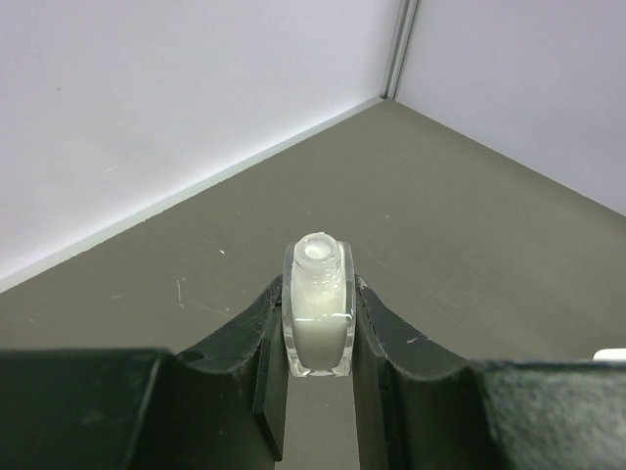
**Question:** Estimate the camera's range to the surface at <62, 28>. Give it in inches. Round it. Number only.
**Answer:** 15

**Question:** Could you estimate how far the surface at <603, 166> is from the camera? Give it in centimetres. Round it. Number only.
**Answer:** 65

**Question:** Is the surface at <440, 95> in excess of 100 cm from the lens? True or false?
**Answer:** False.

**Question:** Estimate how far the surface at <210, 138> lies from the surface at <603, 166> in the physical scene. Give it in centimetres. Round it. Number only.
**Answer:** 66

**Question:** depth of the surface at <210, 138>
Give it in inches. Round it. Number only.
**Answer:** 24

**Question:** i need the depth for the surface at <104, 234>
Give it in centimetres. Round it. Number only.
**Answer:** 52

